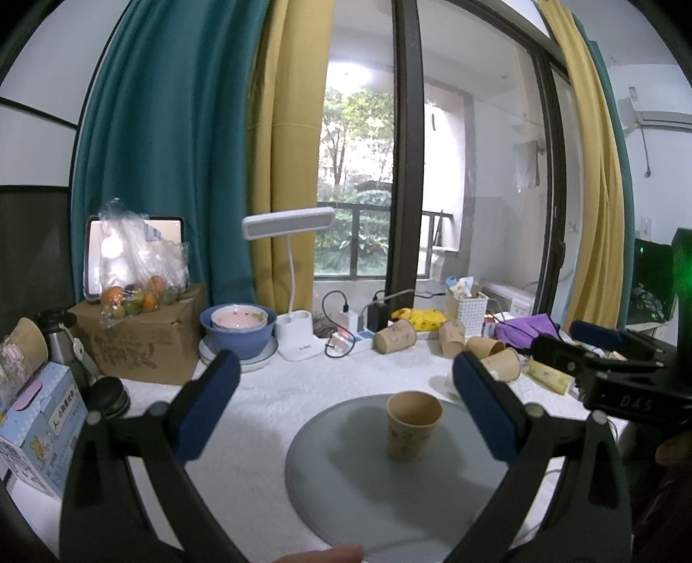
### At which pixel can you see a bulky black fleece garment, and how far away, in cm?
No bulky black fleece garment in view, so I can't say.

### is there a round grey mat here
Yes.

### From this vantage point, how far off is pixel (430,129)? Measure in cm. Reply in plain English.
Around 69 cm.

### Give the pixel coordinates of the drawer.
I can't find the drawer in this picture.

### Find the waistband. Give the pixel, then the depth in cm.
I don't see any waistband in this image.

